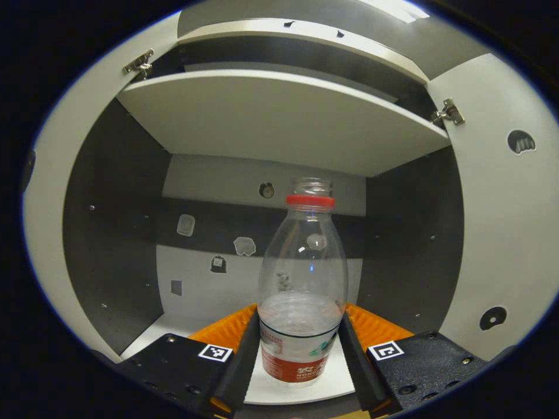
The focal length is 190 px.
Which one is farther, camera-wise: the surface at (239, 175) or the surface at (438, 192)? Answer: Probably the surface at (239, 175).
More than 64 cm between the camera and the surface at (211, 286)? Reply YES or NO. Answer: NO.
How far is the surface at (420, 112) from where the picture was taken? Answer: Roughly 22.8 cm.
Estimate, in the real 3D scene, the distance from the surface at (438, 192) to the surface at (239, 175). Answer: That's roughly 38.6 cm.
